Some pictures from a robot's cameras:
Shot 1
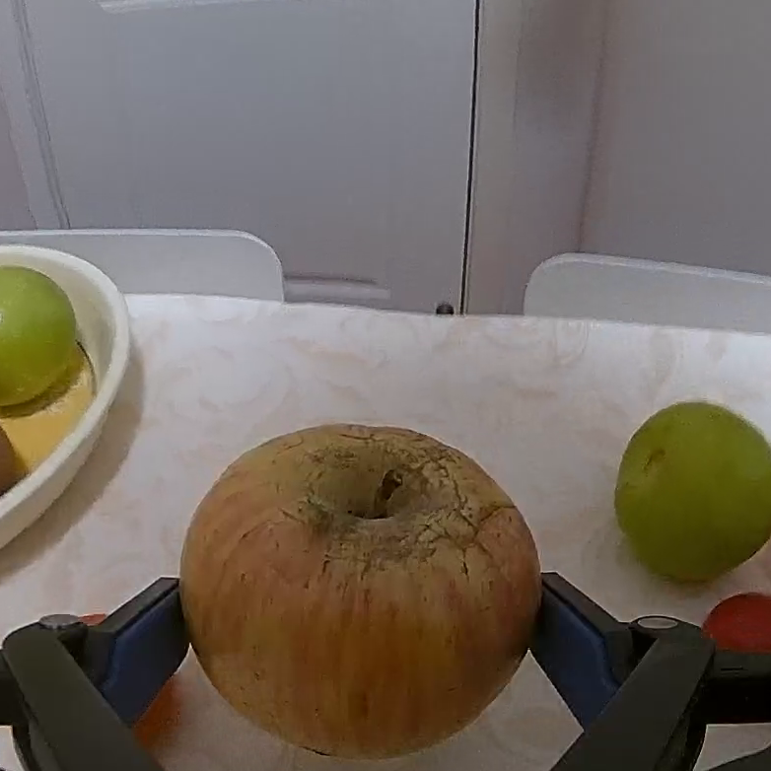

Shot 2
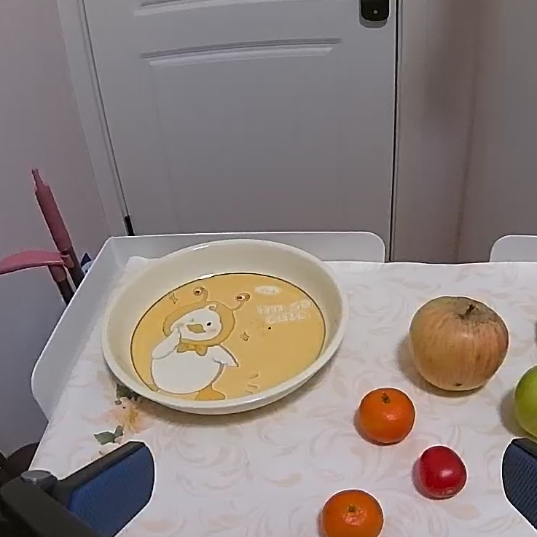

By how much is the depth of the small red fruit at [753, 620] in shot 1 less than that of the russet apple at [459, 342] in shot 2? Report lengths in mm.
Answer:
188 mm
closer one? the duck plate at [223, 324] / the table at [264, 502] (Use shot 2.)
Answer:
the table
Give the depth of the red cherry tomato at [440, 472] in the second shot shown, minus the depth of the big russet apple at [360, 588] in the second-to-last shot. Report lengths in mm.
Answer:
211 mm
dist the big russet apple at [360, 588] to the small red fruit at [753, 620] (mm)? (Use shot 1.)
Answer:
about 126 mm
